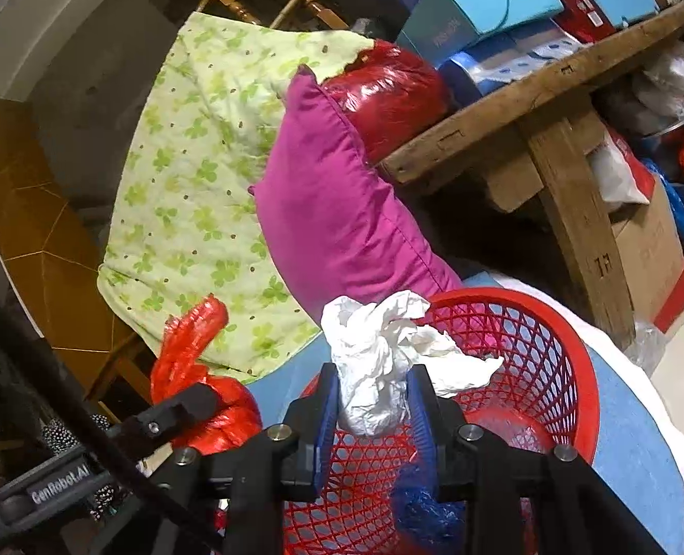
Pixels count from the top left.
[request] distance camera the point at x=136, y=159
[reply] 1.090 meters
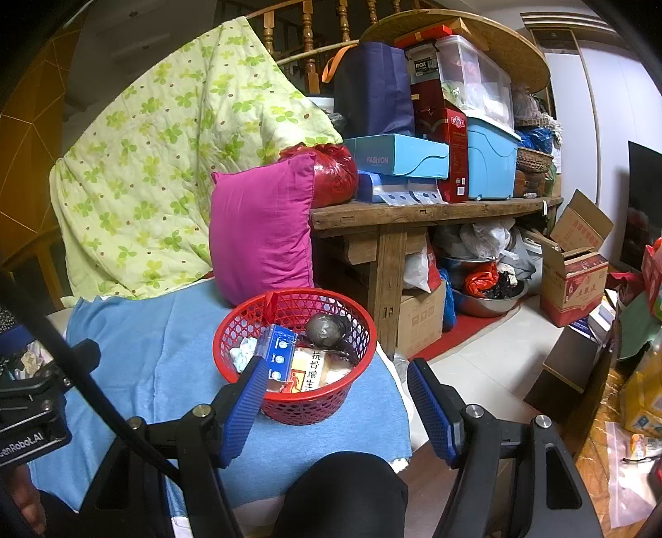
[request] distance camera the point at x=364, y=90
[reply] 0.568 meters
